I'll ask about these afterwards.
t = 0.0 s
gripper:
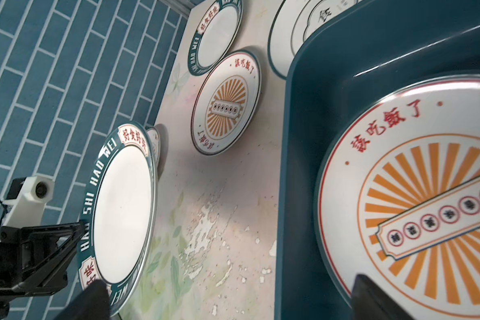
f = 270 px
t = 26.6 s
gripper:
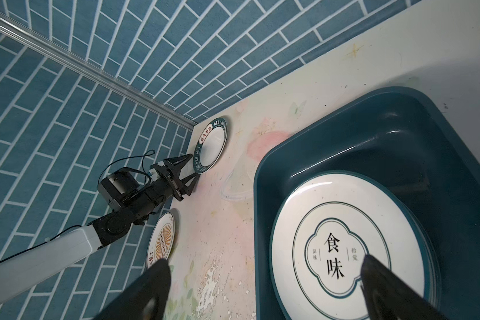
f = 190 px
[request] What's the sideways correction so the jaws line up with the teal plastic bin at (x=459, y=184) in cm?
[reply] 19.9 cm to the right
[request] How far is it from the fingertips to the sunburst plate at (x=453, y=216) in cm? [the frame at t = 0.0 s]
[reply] 17.5 cm
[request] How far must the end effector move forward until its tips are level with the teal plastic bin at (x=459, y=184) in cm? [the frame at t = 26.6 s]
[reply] 9.6 cm
